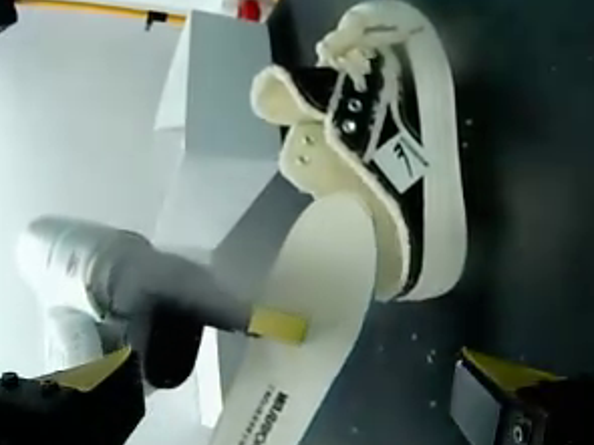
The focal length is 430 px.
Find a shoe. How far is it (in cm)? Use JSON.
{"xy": [367, 115], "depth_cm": 28.4}
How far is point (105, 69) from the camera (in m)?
1.84
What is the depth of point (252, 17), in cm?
226.2
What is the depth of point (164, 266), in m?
0.35
